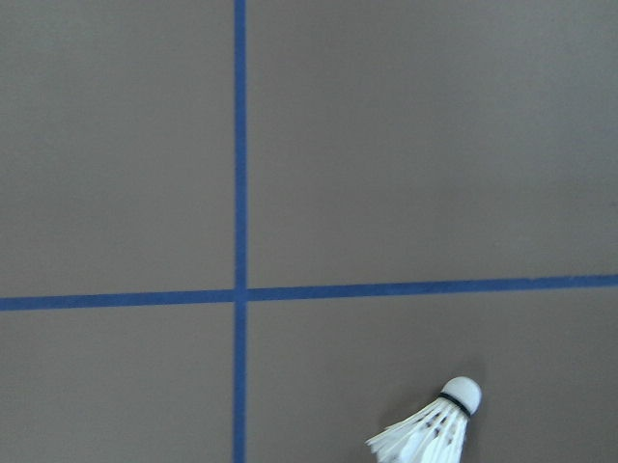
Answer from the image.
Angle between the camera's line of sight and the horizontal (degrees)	83
